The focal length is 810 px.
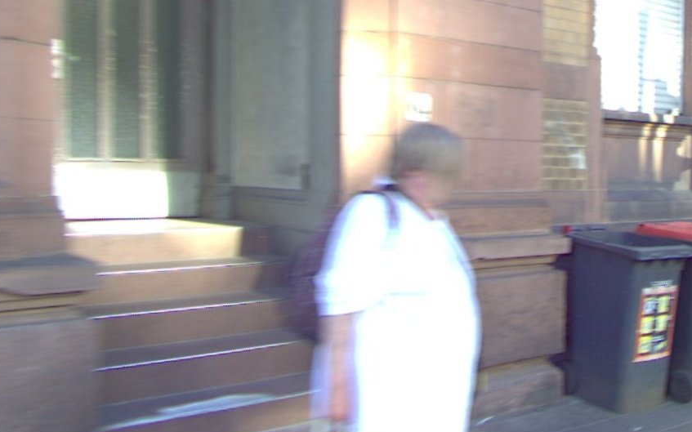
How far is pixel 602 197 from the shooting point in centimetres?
564

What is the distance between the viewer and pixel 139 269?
4514 mm

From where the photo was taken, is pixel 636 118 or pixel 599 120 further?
pixel 636 118

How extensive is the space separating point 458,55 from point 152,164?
7.80 ft

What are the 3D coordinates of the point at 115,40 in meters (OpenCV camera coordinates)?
(-1.52, -1.14, 5.63)

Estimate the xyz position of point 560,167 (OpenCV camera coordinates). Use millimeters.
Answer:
(1470, -323, 5415)

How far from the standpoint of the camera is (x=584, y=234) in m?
4.94

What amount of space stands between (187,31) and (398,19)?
6.93ft

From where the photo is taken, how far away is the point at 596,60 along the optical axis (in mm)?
5559

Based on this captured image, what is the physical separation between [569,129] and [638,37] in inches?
51.4

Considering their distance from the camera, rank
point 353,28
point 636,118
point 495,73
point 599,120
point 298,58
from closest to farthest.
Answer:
point 353,28, point 495,73, point 298,58, point 599,120, point 636,118

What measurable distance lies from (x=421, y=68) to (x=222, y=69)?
1891 mm

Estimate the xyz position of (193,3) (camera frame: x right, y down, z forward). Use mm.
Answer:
(-1059, -1450, 5872)

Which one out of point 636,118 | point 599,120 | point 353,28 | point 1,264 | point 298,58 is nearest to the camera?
point 1,264

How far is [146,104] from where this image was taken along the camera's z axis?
226 inches

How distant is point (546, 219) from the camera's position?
491cm

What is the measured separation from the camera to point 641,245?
457 cm

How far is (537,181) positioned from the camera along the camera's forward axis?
17.3 ft

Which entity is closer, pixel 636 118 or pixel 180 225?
pixel 180 225

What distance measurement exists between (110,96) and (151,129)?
340mm

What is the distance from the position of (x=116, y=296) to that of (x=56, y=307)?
39 cm

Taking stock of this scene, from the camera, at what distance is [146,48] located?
5.73 metres

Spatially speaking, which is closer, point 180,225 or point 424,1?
point 424,1
